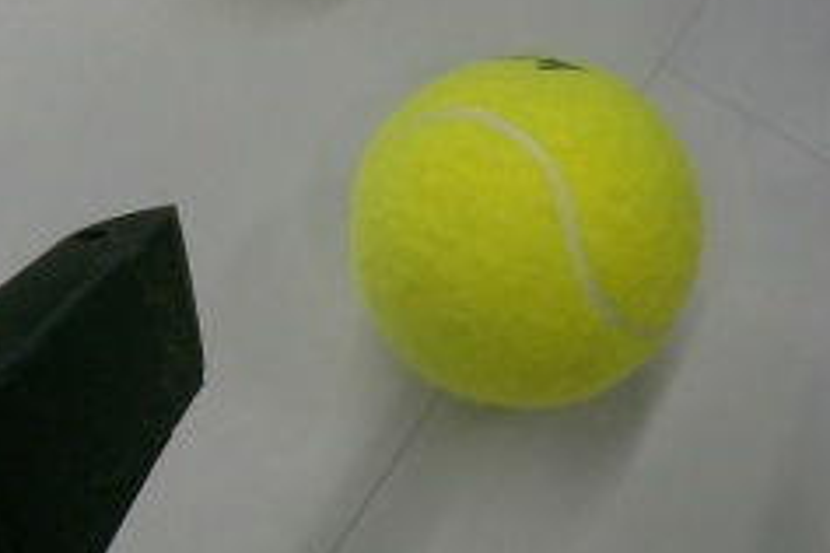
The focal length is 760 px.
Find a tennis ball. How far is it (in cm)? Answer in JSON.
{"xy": [523, 208], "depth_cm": 11.6}
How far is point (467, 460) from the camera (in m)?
0.165
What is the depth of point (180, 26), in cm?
19.5
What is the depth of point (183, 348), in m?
0.091
